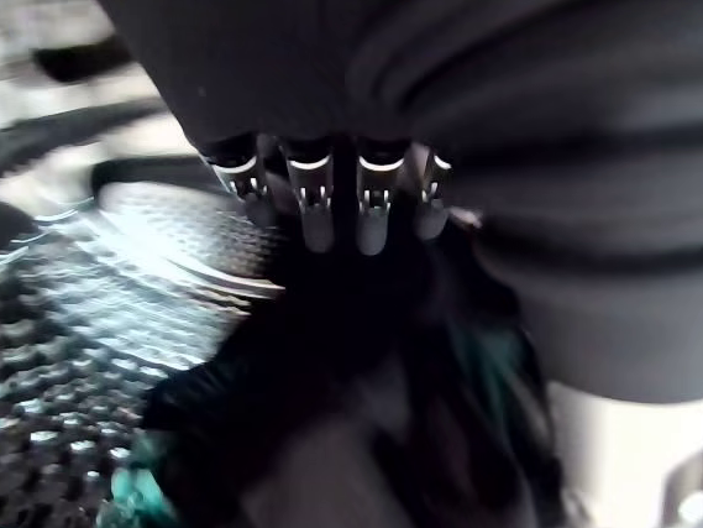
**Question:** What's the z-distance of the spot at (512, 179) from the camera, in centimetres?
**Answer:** Seen from the camera, the spot at (512, 179) lies at a depth of 6.6 cm.

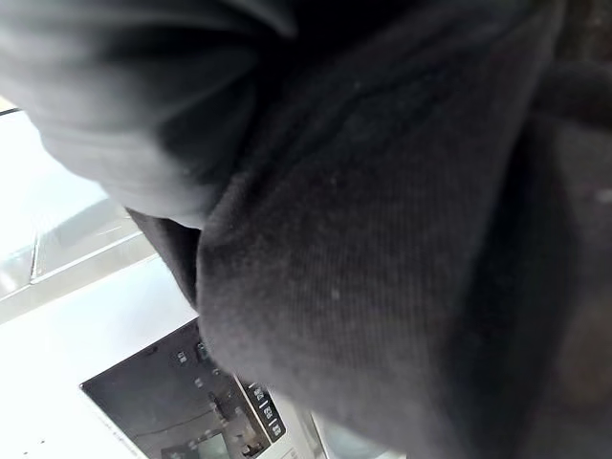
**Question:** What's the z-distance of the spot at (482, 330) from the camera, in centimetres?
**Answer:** Seen from the camera, the spot at (482, 330) lies at a depth of 4.2 cm.

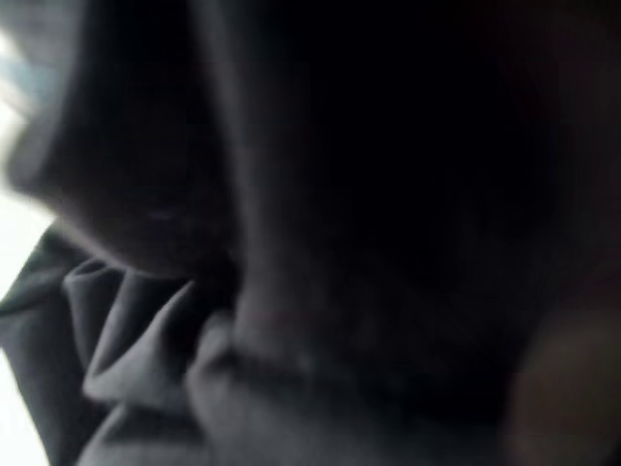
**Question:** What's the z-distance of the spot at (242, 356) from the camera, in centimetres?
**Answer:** Seen from the camera, the spot at (242, 356) lies at a depth of 6.2 cm.

